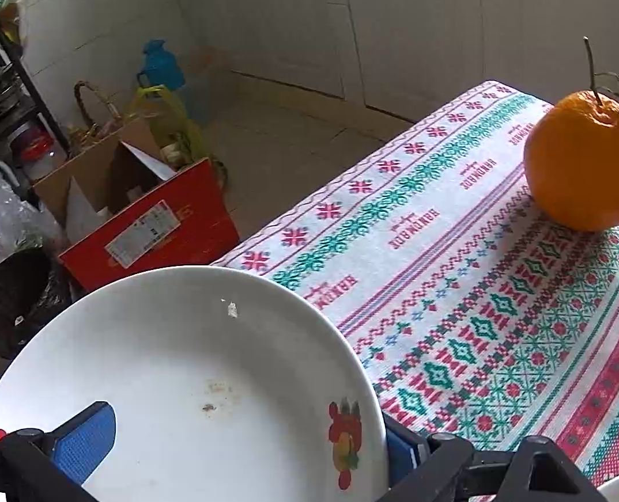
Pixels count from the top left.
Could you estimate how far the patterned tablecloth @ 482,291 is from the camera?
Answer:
Its depth is about 0.21 metres.
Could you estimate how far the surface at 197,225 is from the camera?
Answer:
Its depth is about 0.78 metres.
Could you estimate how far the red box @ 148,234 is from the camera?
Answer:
Its depth is about 0.71 metres.
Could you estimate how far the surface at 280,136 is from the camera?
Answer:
Its depth is about 1.40 metres.
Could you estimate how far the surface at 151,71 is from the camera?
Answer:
Its depth is about 1.37 metres.
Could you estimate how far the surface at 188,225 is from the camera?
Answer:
Its depth is about 0.76 metres.
